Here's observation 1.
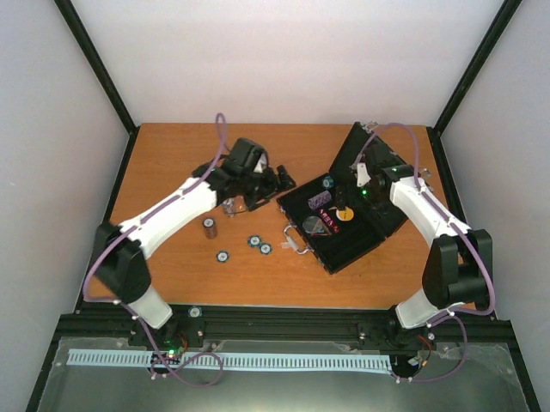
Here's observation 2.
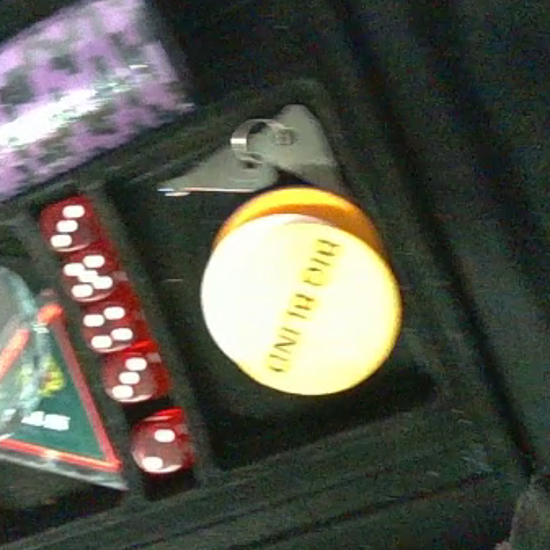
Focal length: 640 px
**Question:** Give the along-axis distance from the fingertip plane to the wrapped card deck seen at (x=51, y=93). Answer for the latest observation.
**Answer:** About 99 mm, forward only.

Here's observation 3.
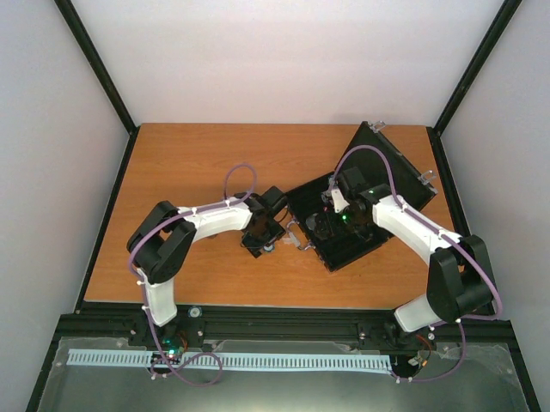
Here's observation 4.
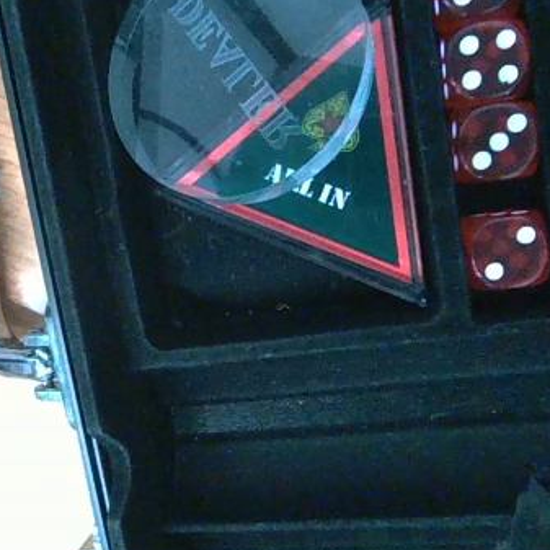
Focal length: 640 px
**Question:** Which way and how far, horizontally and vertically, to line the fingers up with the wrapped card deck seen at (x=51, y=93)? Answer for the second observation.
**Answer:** Translate 41 mm left and 44 mm up.

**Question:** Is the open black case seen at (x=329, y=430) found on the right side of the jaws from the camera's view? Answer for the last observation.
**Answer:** yes

